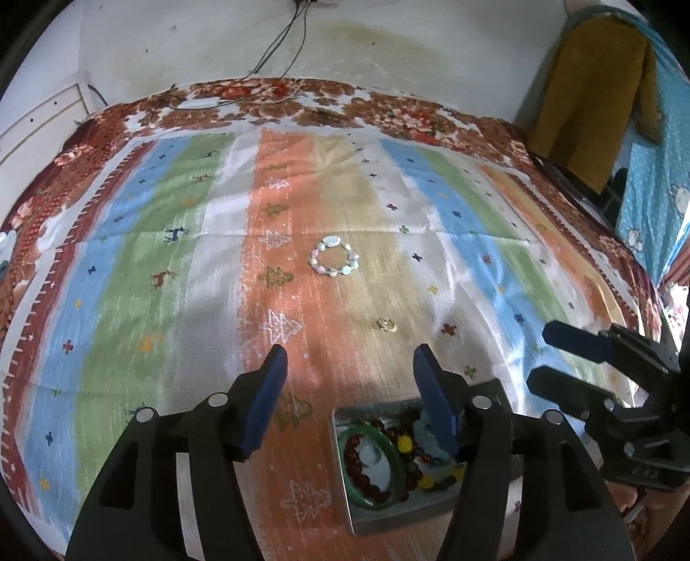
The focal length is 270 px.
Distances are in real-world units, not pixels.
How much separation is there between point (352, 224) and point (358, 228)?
0.037 ft

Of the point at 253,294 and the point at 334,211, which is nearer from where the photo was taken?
the point at 253,294

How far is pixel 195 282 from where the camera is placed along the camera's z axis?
262mm

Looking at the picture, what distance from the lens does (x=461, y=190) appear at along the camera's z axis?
1.829 feet

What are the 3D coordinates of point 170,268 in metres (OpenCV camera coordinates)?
(-0.214, -0.020, 0.265)

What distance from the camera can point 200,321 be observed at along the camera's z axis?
0.768 feet

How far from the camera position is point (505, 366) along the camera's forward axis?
265 millimetres

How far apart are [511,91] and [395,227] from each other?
122.8cm

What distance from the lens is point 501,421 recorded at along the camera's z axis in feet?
0.21

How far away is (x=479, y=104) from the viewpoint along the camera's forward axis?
929 millimetres

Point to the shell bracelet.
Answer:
[333, 258]

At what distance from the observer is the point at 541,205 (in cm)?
69.3

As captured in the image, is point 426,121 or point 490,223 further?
point 426,121

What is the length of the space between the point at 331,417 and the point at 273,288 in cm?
17.1

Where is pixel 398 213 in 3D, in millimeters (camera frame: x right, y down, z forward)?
(80, -117, 420)

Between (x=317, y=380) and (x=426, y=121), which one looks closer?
(x=317, y=380)

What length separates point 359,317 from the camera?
0.933 feet

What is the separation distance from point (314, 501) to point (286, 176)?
0.47 metres
